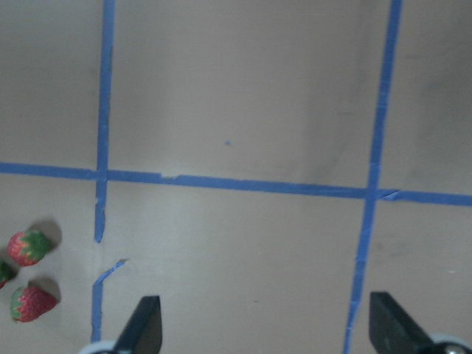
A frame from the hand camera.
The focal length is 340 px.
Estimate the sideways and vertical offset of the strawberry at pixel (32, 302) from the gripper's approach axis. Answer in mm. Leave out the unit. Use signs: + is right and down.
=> -194, 66
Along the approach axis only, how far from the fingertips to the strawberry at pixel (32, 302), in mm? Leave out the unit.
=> 132
